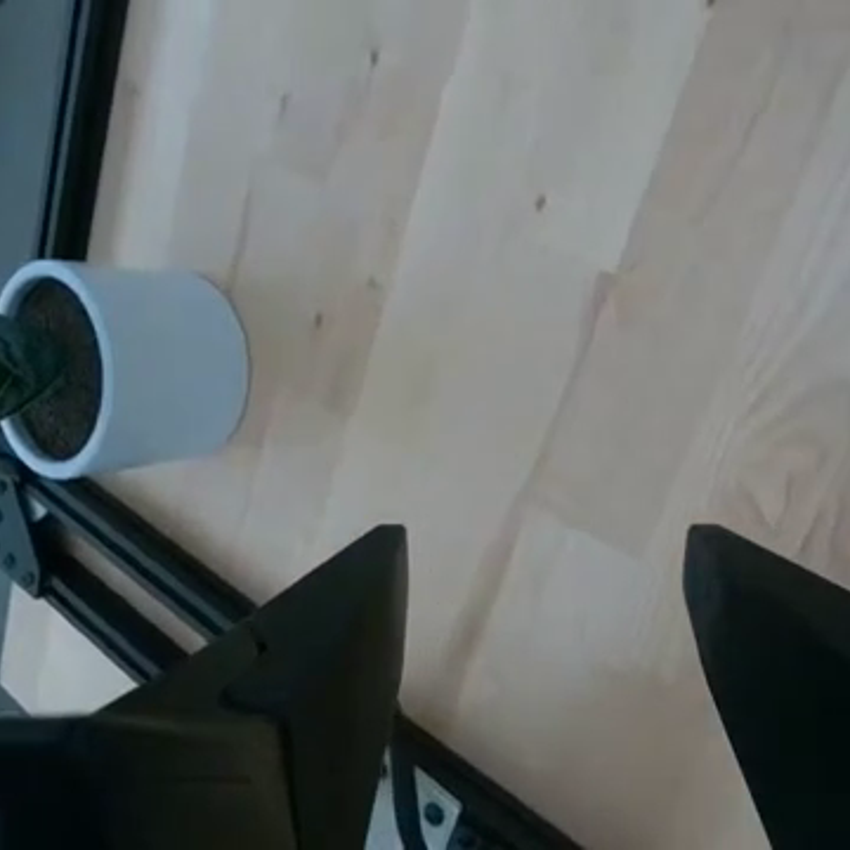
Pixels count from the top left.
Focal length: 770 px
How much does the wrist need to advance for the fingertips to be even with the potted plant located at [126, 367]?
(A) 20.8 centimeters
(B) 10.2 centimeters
A
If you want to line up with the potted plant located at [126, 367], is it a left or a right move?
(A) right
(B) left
B
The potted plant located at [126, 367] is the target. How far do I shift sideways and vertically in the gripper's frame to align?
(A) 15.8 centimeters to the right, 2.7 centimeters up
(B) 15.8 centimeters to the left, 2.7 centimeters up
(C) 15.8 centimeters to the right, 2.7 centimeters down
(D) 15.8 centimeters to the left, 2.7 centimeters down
D
